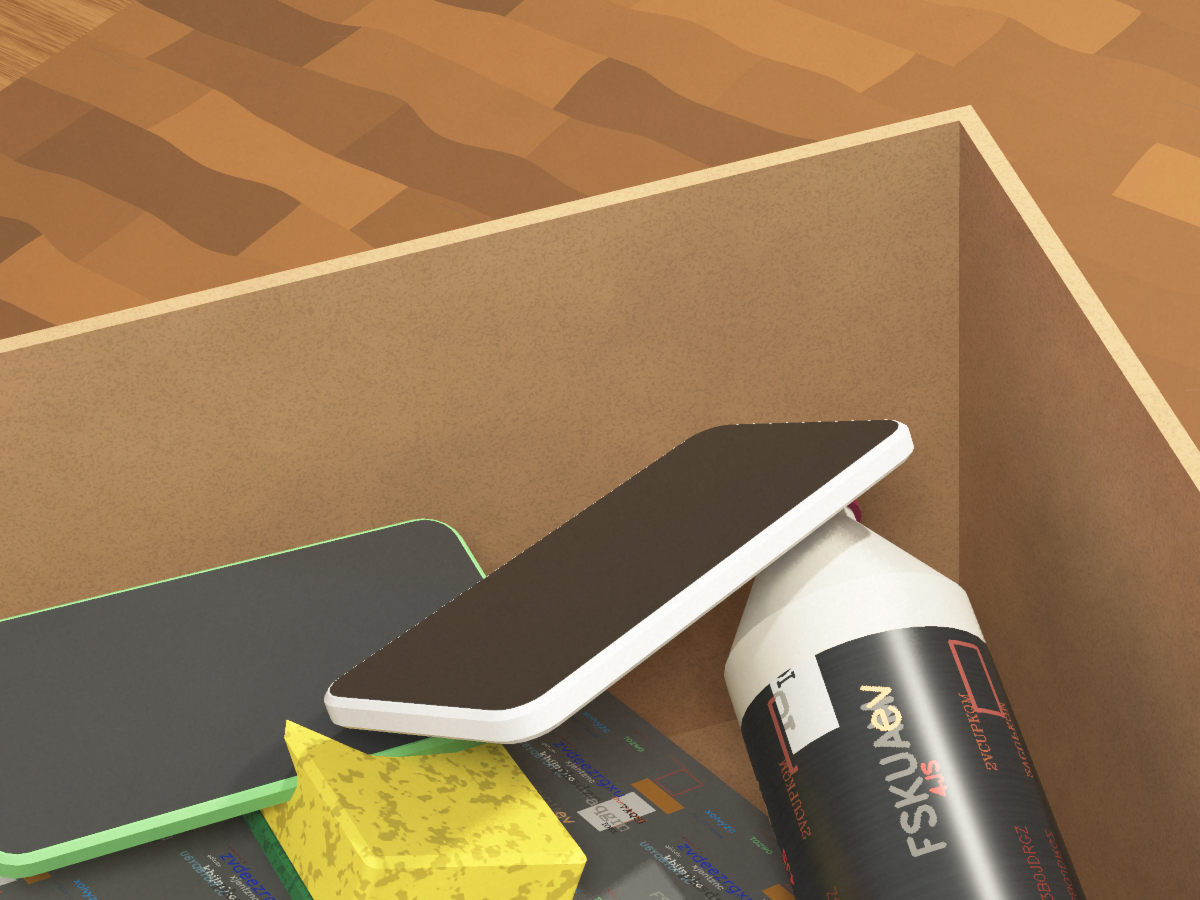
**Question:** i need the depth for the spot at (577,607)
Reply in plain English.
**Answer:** From where the picture was taken, the spot at (577,607) is about 58.1 cm away.

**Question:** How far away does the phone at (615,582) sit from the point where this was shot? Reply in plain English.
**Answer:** The distance from the camera to the phone at (615,582) comes out to 58.9 cm.

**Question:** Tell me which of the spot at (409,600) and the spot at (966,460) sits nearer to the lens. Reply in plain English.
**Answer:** Comparing the spot at (409,600) and the spot at (966,460), the smaller distance from the camera belongs to the spot at (409,600).

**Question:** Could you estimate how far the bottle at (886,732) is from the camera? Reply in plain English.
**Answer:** Seen from the camera, the bottle at (886,732) lies at a depth of 59.2 cm.

